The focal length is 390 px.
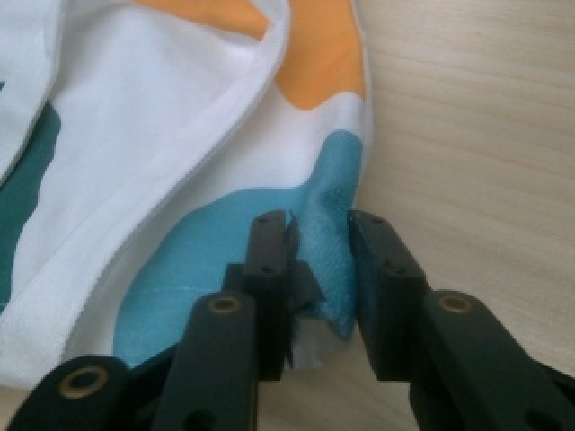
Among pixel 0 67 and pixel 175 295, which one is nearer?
pixel 175 295

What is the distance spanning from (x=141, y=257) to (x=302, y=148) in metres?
0.069

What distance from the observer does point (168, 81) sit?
7.08 inches

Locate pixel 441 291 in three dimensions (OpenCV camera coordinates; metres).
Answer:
(0.029, 0.014, 0.074)

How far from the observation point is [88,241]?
12.0 cm

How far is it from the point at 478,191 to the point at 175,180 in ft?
0.378

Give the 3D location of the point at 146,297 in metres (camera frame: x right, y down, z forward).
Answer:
(-0.042, 0.024, 0.115)

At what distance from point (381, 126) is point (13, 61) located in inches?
7.63

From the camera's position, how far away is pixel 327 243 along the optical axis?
95 mm

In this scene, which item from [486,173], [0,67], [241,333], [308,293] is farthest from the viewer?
[0,67]

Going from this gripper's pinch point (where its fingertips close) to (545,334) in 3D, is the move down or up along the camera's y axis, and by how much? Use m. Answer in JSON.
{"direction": "down", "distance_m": 0.031}

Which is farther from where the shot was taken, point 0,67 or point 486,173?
point 0,67

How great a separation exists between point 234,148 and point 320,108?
0.123 feet

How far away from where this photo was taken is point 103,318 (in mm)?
116

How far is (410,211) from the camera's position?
6.10 inches

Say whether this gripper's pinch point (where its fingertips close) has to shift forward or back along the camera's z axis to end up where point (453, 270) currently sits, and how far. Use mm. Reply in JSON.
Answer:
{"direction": "forward", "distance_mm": 31}

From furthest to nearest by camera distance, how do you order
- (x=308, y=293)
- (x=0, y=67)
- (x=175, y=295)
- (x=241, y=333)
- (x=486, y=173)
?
(x=0, y=67) > (x=486, y=173) > (x=175, y=295) > (x=308, y=293) > (x=241, y=333)

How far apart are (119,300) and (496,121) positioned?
0.526 ft

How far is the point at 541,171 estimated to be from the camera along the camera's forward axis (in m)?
0.152

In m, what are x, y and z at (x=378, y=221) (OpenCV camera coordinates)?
(0.022, 0.002, 0.096)

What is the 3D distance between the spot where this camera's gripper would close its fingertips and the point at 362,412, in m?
0.057

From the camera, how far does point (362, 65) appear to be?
0.156 m

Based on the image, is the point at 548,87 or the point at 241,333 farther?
the point at 548,87

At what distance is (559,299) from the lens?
134 mm

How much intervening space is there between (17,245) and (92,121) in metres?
0.064

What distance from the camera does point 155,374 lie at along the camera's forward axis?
2.51 inches

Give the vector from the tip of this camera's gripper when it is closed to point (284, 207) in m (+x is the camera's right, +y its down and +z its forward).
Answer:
(-0.007, -0.011, 0.015)
